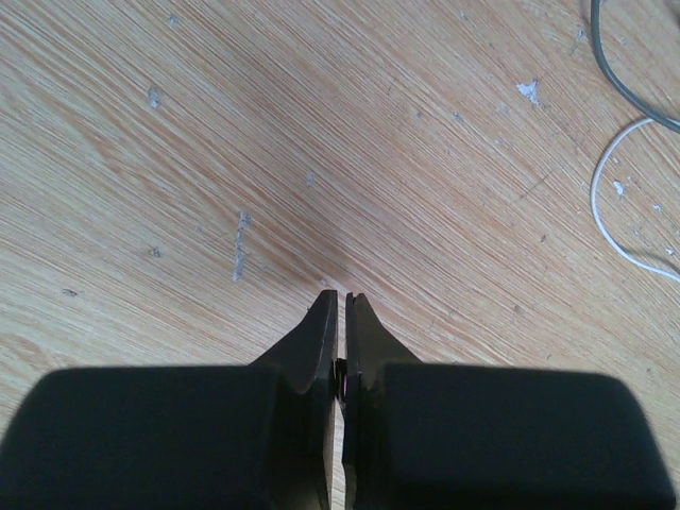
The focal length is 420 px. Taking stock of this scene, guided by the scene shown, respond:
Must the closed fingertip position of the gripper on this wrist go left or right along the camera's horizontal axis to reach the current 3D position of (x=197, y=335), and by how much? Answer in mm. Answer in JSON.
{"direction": "left", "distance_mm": 47}

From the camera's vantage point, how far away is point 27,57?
0.386ft

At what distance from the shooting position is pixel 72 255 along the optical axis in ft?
0.444

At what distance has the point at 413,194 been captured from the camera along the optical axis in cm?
16.1

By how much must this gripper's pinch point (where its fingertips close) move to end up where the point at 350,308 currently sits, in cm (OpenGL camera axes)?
(0.9, 0.2, 2.6)

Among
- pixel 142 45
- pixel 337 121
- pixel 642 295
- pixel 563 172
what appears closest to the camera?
pixel 142 45

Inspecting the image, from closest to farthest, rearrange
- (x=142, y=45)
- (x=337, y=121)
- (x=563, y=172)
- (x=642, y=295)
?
(x=142, y=45)
(x=337, y=121)
(x=563, y=172)
(x=642, y=295)

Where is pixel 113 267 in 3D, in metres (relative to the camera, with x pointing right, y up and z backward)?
(-0.077, -0.004, -0.139)

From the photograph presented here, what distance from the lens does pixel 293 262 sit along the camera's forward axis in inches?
6.13

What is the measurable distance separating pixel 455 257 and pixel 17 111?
0.158m

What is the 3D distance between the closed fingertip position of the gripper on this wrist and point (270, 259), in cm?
2.6

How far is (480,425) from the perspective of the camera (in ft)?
0.102

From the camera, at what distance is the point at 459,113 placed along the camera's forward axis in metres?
0.156

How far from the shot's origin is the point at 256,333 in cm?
16.0

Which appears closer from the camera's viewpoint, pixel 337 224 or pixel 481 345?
pixel 337 224

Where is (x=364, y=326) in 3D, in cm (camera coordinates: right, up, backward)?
(0.6, -1.8, -10.5)

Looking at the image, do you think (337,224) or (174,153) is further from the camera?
(337,224)

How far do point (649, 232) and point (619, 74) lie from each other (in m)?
0.078

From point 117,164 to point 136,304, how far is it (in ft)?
0.158

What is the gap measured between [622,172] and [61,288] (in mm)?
229

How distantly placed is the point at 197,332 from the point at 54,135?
0.257ft

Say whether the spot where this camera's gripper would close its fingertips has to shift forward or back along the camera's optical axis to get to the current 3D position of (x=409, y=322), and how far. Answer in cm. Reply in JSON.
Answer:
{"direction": "forward", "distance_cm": 2.7}

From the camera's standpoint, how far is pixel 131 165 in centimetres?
13.2

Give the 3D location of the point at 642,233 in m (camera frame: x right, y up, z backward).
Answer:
(0.145, 0.011, -0.198)

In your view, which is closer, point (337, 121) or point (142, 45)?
point (142, 45)

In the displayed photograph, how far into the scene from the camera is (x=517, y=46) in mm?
155

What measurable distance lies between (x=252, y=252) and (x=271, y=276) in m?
0.012
